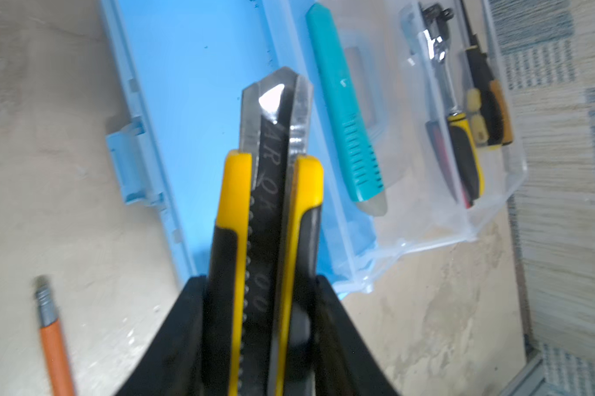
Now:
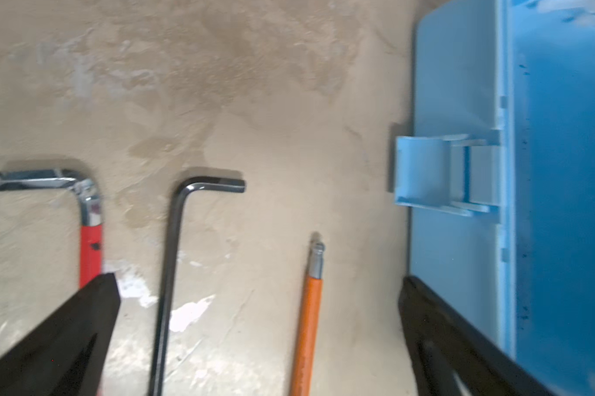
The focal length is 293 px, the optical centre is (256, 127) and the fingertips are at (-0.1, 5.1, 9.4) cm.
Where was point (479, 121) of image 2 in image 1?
[130, 109]
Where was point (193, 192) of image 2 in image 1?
out of view
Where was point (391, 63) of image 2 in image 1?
[83, 54]
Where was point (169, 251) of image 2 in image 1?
out of view
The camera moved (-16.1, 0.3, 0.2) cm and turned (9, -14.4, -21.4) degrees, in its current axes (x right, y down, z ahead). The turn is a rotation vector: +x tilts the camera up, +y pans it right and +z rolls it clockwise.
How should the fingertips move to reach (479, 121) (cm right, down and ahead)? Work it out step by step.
Match in image 1: (130, 109)
Lens distortion: small
Without the rotation = (130, 109) rotated by (-9, 14.4, 21.4) degrees = (215, 126)
Parallax in x = 215 - 479 = -264 px
Pixels from centre = 215 - 256 = -41 px
Depth = (focal length * move right - pixels from centre * move ahead) / parallax = (293 * (-16.1) - (-41) * 0.2) / (-264) = (-4717.3 - (-8.2)) / (-264) = -4709.1 / (-264) = 17.8 cm
Right of the camera = (x - centre x) * depth / focal length = (479 - 256) * 17.8 / 293 = 13.5 cm
Down from the camera = (y - centre y) * depth / focal length = (121 - 127) * 17.8 / 293 = -0.4 cm
Offset = (right, down, depth) - fingertips = (13.5, -0.4, 17.8) - (-0.1, 5.1, 9.4) = (13.6, -5.5, 8.4) cm
Between the fingers? no
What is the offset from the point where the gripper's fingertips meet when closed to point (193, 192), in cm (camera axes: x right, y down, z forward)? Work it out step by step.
Match in image 1: out of view, so can't triangulate
Depth: about 17.7 cm
Right of the camera: about -3.8 cm
Down from the camera: about 3.7 cm
Offset = (right, down, depth) - fingertips = (-3.8, 3.7, 17.7) - (-0.1, 5.1, 9.4) = (-3.7, -1.4, 8.3) cm
Between the fingers? no
